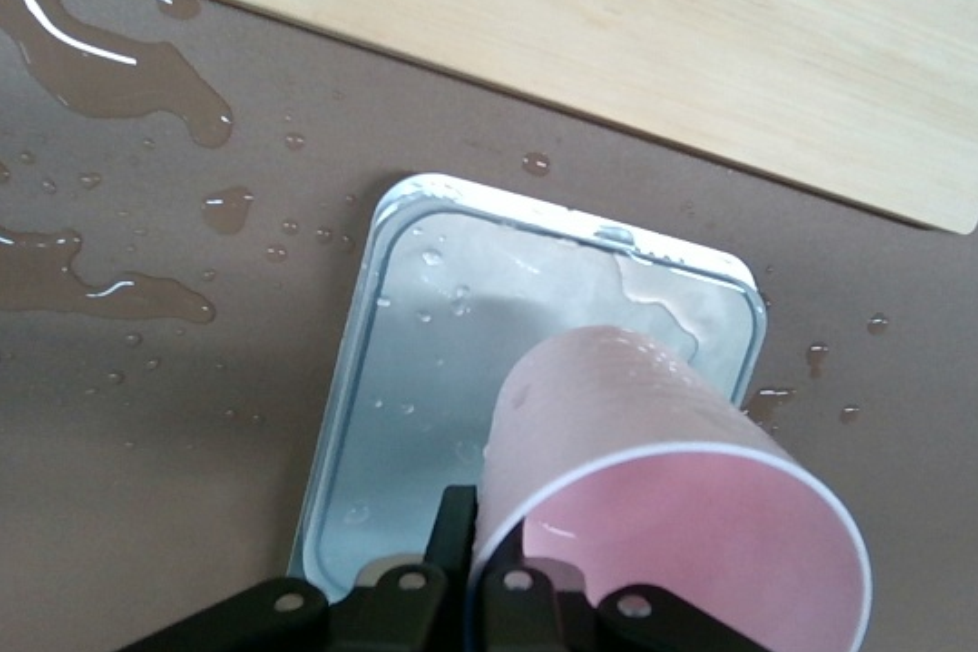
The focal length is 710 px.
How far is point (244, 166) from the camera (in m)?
0.241
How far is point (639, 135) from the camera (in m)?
0.264
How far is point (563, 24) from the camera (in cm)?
23.9
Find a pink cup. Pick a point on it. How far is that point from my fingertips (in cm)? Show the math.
Where the fingertips would meet: at (482, 555), depth: about 16.4 cm
Pink cup: at (635, 476), depth: about 20.2 cm
Ahead = object depth - fingertip depth = 20.2 - 16.4 = 3.8 cm
Right of the fingertips: about 4.2 cm
Down from the fingertips: about -0.8 cm
Straight-line distance = sqrt(ahead^2 + right^2 + down^2) = sqrt(3.8^2 + 4.2^2 + (-0.8)^2) = 5.7 cm
